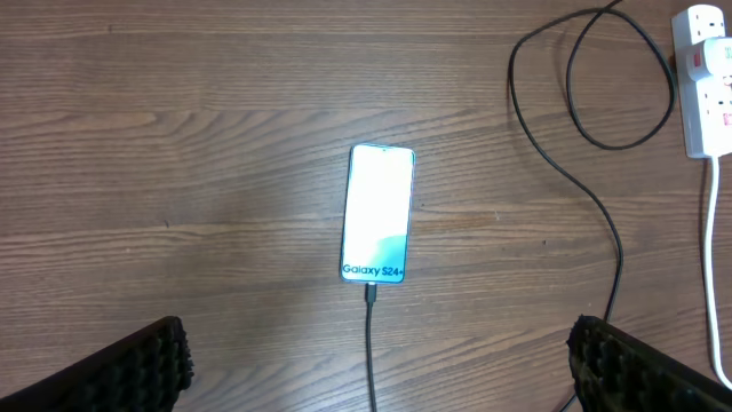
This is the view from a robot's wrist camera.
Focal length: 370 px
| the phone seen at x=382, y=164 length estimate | 0.157 m |
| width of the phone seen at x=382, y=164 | 0.075 m |
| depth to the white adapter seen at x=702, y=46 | 0.478 m |
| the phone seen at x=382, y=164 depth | 0.436 m |
